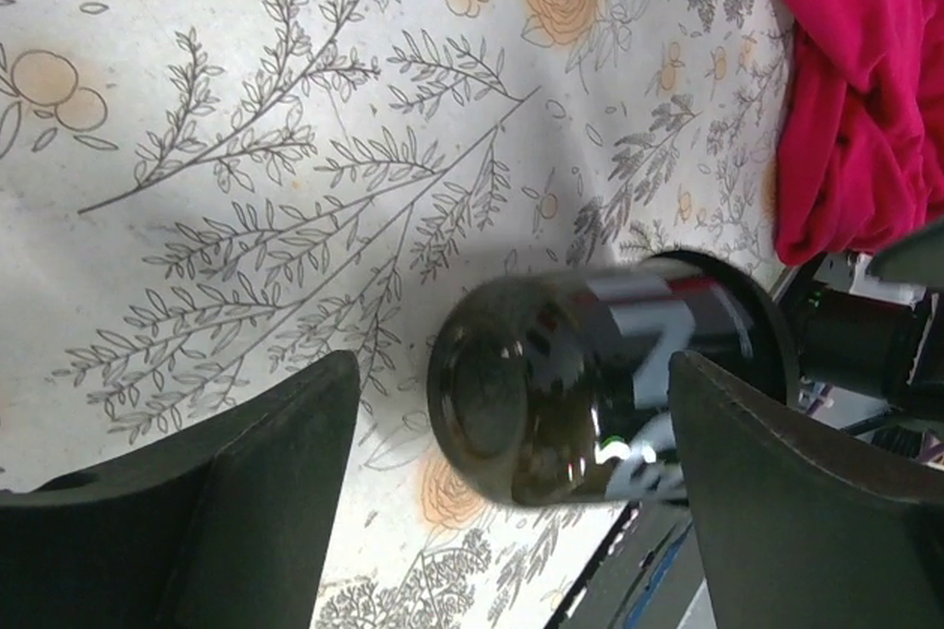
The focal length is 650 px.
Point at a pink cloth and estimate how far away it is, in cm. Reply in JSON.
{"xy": [881, 167], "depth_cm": 39.3}
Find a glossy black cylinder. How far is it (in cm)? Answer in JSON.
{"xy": [560, 343], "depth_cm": 16.5}
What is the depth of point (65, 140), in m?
0.12
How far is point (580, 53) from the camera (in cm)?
22.9
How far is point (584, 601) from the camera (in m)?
0.30
